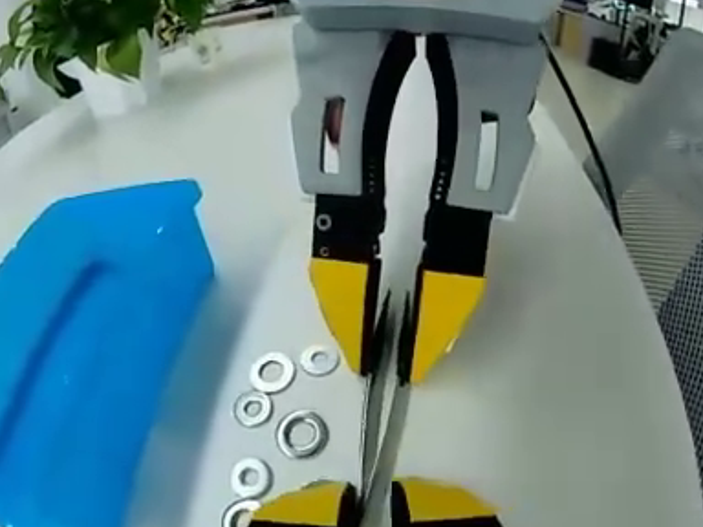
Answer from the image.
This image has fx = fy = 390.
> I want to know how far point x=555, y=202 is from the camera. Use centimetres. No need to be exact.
23 cm, roughly.
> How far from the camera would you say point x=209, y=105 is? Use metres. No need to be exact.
Point x=209, y=105 sits about 0.45 m away.
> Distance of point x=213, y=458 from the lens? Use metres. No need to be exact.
About 0.13 m.
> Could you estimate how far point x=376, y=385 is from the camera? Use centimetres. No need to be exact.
The camera is 15 cm from point x=376, y=385.
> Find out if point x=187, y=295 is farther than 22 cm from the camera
no
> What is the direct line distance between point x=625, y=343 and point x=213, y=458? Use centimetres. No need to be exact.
19 cm
